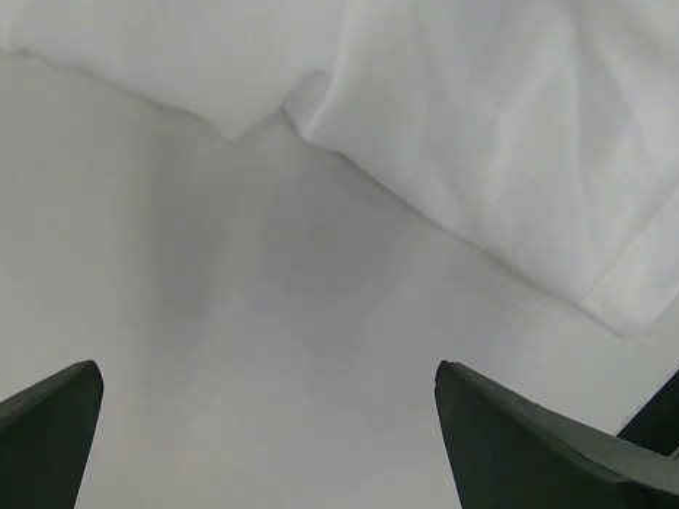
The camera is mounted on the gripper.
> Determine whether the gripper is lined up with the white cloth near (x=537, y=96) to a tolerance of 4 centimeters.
No.
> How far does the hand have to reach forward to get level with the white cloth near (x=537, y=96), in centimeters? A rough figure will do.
The white cloth near (x=537, y=96) is 8 centimeters ahead.
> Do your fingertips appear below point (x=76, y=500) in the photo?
No.
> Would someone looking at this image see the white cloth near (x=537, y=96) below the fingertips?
No.
